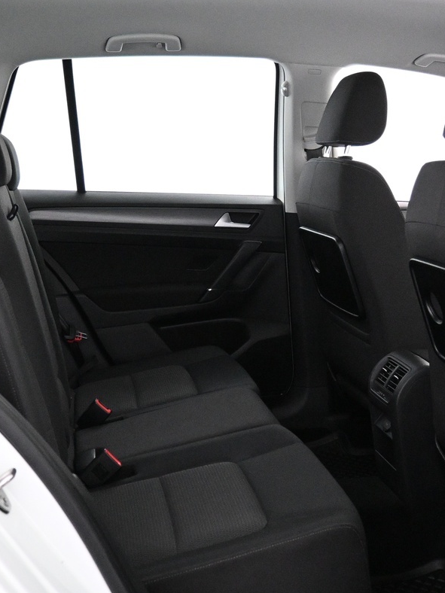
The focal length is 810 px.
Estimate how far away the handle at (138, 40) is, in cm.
220.0
